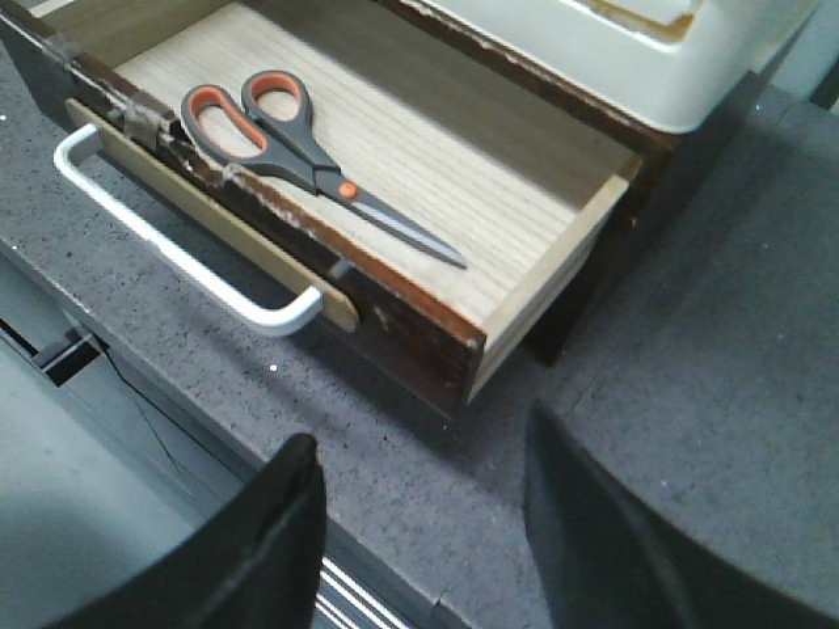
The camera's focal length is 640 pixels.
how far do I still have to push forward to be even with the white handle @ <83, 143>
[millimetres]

Roughly 236 mm

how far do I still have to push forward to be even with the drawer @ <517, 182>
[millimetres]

Roughly 281 mm

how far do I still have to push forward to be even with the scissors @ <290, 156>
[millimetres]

Roughly 268 mm

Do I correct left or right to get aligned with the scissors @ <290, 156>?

Left

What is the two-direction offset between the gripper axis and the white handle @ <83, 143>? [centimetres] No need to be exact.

Left by 17 cm and up by 3 cm

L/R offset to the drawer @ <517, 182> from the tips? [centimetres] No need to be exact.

Right by 5 cm

